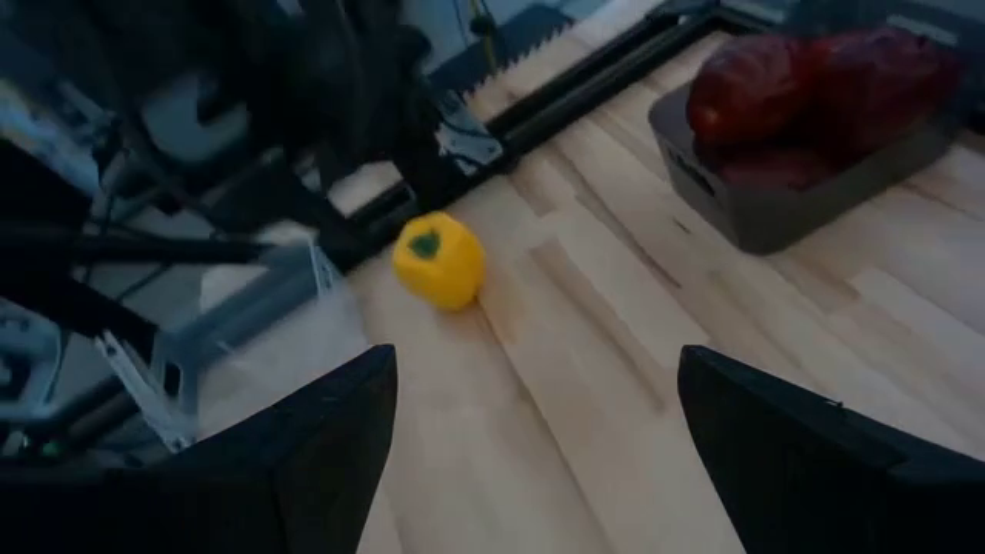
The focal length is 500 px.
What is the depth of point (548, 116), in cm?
57.4
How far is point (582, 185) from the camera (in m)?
0.506
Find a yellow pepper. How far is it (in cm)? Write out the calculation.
Location: (439, 256)
Edge pixels: (400, 237), (481, 282)
Apparent span = √((481 − 400)² + (282 − 237)²) = 93 px
True span ≈ 8.3 cm
Distance from the camera = focal length × true span / apparent span = 500 × 8.3 / 93 = 44.6 cm
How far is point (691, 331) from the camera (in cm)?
37.0
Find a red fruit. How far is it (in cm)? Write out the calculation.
Location: (750, 86)
Edge pixels: (744, 38), (752, 140)
Apparent span = √((752 − 744)² + (140 − 38)²) = 102 px
True span ≈ 7.0 cm
Distance from the camera = focal length × true span / apparent span = 500 × 7.0 / 102 = 34.3 cm
